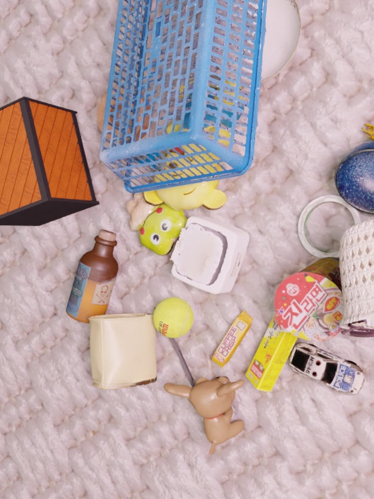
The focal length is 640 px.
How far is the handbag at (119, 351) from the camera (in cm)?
104.3
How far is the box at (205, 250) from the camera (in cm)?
98.3
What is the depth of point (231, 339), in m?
0.995
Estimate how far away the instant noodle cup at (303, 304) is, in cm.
88.7
